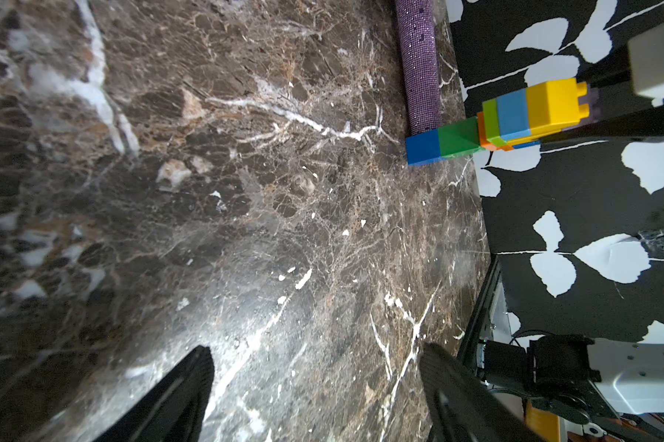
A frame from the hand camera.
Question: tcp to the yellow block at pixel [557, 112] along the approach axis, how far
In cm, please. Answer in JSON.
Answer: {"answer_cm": 13.9}

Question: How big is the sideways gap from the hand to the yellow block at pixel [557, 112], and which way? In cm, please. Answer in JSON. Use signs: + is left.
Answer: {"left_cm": -18.7}

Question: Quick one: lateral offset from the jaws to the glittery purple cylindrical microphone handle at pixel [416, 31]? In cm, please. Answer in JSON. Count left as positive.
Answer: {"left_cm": -12.4}

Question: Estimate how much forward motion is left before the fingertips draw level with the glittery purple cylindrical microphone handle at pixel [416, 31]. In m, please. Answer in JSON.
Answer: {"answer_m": 0.294}

